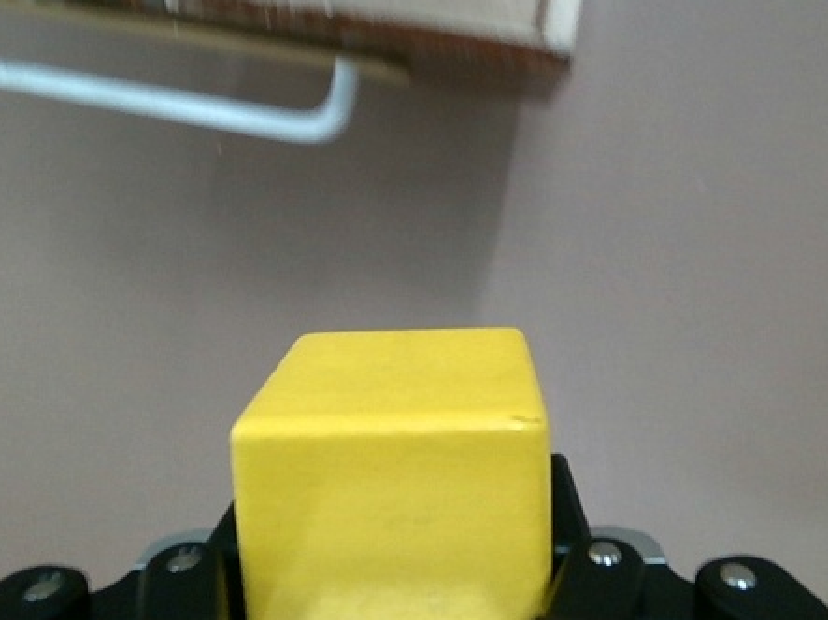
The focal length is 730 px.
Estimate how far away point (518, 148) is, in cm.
41.6
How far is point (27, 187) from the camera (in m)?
0.42
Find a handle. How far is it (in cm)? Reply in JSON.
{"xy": [320, 124], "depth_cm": 33.8}
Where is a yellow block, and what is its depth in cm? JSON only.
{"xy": [391, 475], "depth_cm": 11.6}
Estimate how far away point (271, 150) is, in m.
0.42
